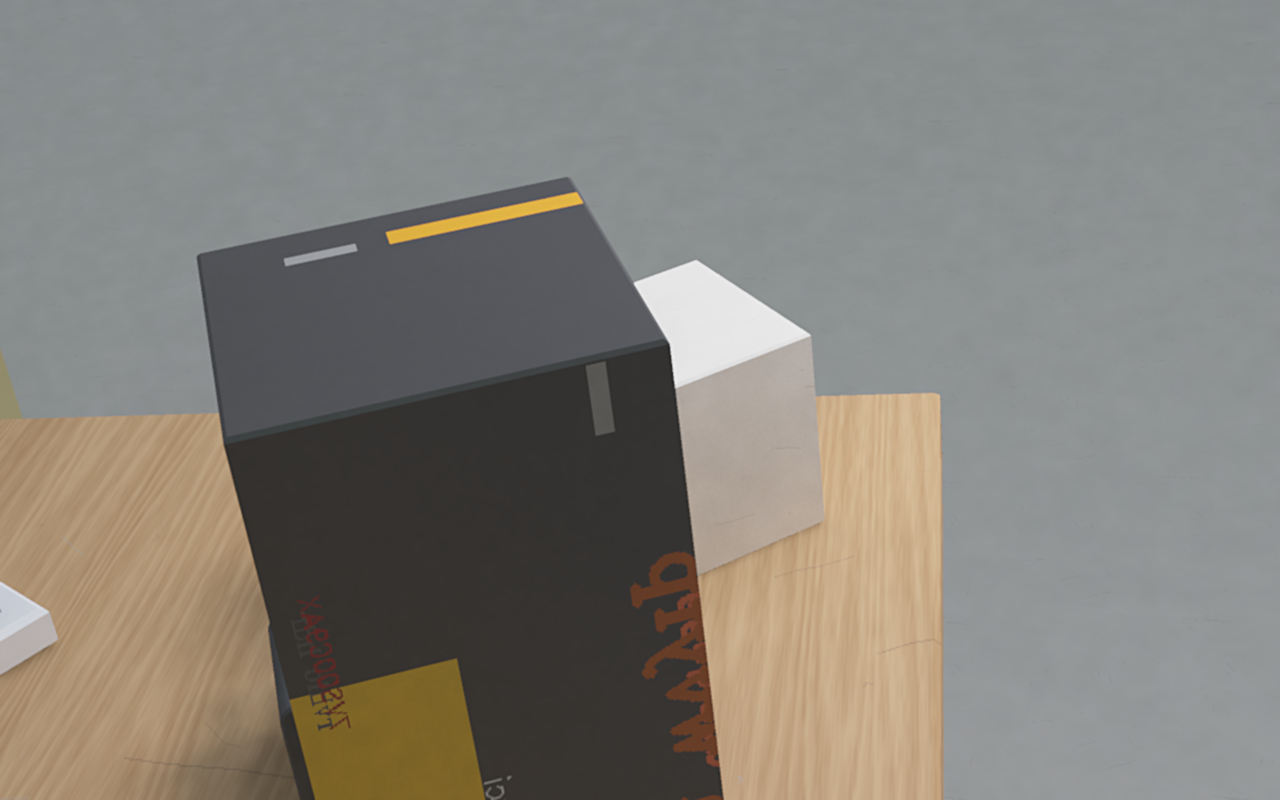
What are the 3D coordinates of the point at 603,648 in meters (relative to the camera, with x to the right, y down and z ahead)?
(-0.006, 0.044, 0.340)

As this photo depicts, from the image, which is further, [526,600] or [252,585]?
[252,585]

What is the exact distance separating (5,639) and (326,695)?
0.26 m

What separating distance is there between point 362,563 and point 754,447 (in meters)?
0.24

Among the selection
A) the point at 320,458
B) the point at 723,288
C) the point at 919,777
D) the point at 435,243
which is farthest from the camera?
the point at 723,288

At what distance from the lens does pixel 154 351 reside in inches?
106.09

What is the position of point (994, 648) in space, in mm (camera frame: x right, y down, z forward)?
(354, 248, 1935)

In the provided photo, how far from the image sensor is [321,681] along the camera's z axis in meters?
0.33

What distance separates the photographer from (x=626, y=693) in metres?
0.35

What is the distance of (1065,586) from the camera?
2009mm

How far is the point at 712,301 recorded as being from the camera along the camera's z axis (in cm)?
56.7

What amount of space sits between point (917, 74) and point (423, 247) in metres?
2.99

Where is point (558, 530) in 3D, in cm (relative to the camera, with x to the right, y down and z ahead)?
(-1.4, 2.2, 32.6)

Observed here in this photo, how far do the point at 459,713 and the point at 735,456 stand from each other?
0.727 feet

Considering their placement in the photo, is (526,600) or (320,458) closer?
(320,458)

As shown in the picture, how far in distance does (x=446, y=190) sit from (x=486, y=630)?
108.96 inches

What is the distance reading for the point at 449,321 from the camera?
32.8cm

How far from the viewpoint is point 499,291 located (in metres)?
0.34

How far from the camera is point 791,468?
1.843 ft

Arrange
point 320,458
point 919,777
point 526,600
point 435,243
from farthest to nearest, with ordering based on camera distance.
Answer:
point 919,777, point 435,243, point 526,600, point 320,458

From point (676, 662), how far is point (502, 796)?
0.04 metres

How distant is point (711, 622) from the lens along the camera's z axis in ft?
1.78

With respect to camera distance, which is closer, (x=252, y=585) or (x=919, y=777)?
(x=919, y=777)
